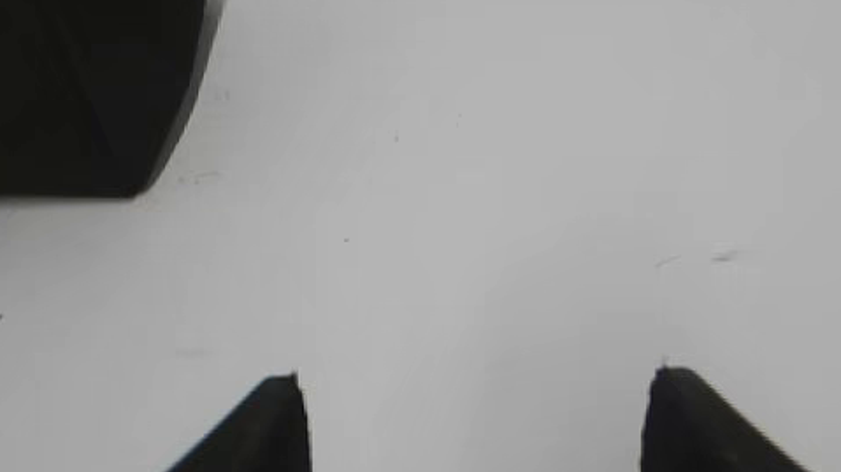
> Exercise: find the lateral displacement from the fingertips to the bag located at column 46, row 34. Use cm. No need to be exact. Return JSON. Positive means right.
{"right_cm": -16}
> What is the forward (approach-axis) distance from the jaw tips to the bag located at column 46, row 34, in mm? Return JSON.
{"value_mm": 252}
